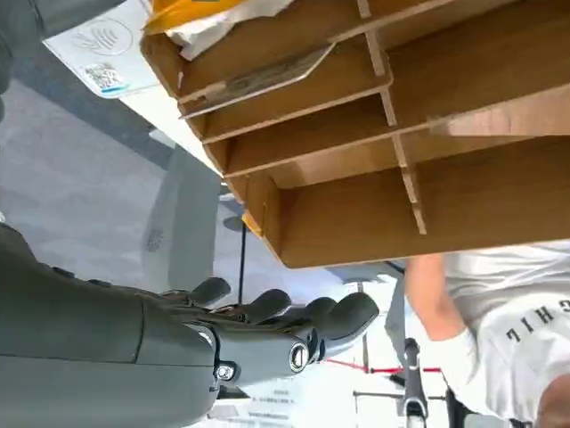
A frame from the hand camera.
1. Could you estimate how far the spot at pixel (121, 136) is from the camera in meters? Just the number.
1.685
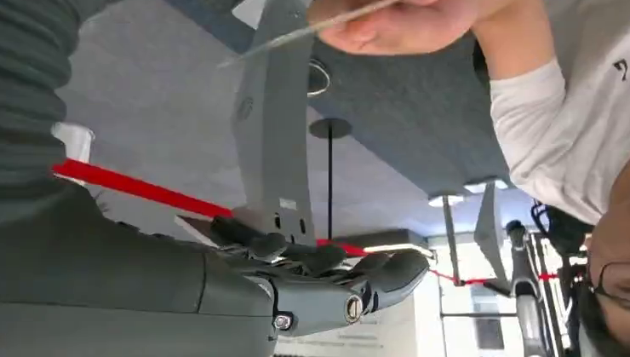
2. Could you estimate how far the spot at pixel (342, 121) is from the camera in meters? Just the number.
2.371
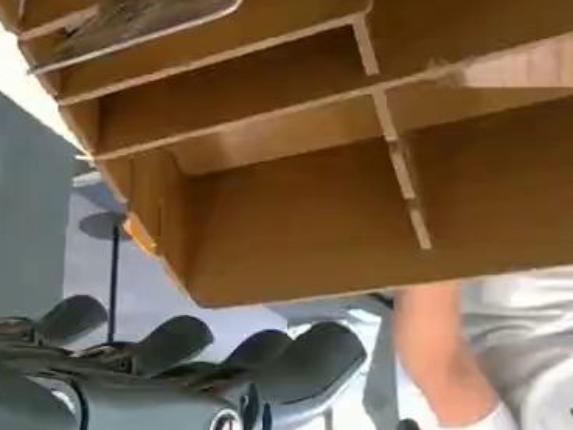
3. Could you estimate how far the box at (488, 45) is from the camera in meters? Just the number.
0.193
